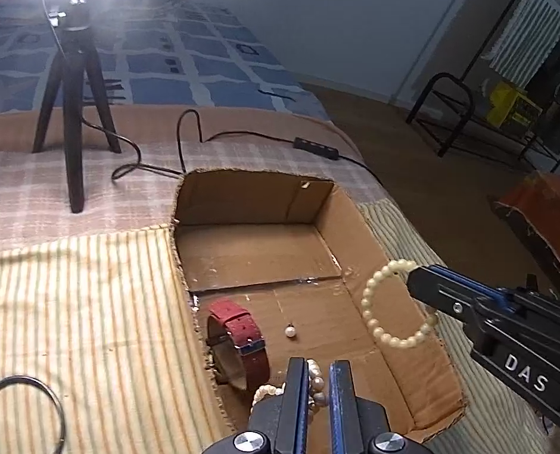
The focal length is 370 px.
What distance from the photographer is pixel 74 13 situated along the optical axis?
9.99 inches

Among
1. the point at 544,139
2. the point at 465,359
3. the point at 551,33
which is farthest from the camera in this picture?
the point at 544,139

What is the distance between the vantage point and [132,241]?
1.044 feet

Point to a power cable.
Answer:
(317, 148)

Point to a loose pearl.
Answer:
[290,330]

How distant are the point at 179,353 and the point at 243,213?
0.158 metres

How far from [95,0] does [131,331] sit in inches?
38.84

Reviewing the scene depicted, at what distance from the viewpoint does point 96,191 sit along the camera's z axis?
356 millimetres

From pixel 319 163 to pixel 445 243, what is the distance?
0.832 m

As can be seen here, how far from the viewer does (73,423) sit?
0.623ft

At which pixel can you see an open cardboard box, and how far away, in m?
(254, 180), 0.347 m

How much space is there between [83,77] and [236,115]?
298 millimetres

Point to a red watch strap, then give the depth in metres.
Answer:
[243, 335], 0.218 metres

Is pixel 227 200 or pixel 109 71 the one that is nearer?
pixel 227 200

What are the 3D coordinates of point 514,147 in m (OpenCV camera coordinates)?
(1.858, -0.713, 2.491)

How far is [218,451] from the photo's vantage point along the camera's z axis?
0.067 m

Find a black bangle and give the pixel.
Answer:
(21,425)

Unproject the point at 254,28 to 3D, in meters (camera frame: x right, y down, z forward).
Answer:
(-0.136, -0.929, 1.536)

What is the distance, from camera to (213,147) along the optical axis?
474mm

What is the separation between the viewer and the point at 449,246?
46.13 inches

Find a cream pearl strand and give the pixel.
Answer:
[313, 380]

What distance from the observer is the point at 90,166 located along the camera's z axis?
382 mm

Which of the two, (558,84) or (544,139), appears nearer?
(558,84)
